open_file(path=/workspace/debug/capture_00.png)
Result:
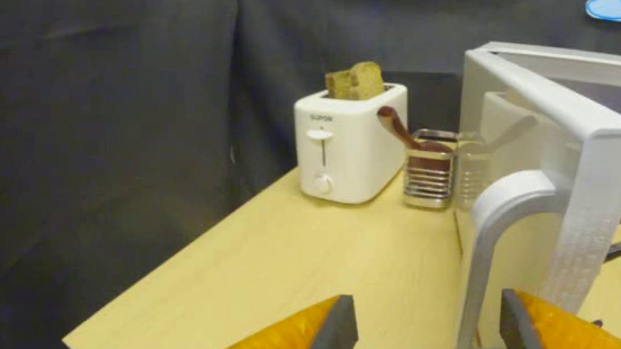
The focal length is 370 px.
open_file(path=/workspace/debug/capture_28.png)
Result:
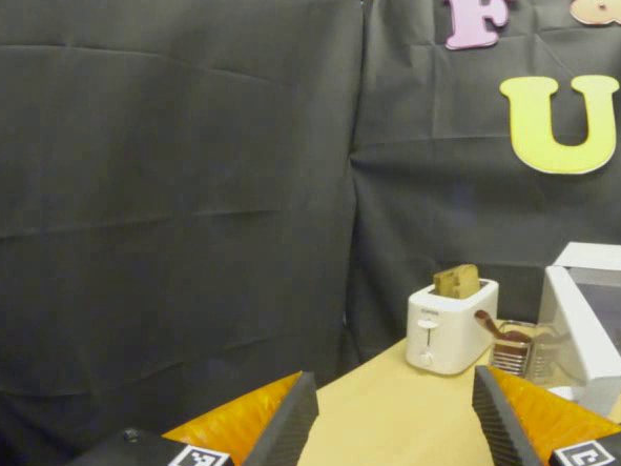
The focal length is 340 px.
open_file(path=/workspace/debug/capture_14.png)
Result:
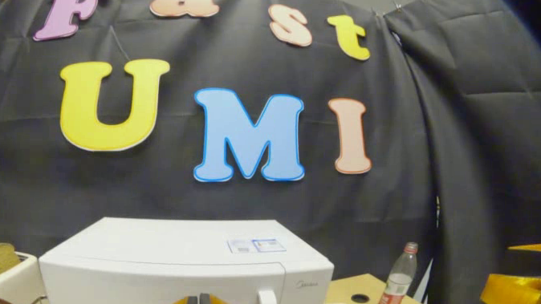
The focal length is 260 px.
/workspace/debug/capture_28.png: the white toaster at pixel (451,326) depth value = 21 inches
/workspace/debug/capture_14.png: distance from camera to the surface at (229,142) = 31 inches
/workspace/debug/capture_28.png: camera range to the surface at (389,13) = 40 inches
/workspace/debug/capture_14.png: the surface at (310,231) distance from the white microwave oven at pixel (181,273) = 25 inches
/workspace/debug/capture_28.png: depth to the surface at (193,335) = 27 inches
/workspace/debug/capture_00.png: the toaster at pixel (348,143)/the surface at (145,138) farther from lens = The surface at (145,138)
